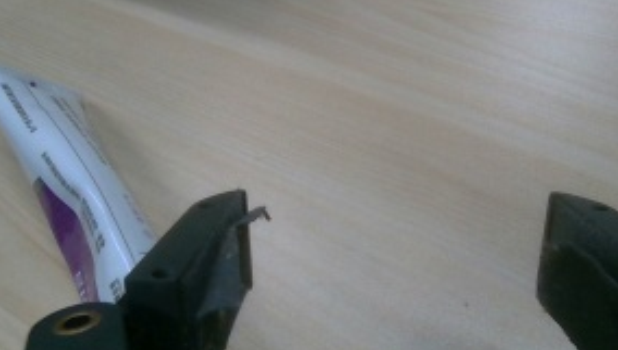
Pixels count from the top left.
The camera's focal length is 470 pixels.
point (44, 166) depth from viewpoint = 15.6 cm.
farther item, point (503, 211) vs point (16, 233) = Point (16, 233).
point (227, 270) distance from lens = 8.6 cm.
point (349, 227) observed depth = 16.3 cm.
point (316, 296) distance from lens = 15.0 cm.
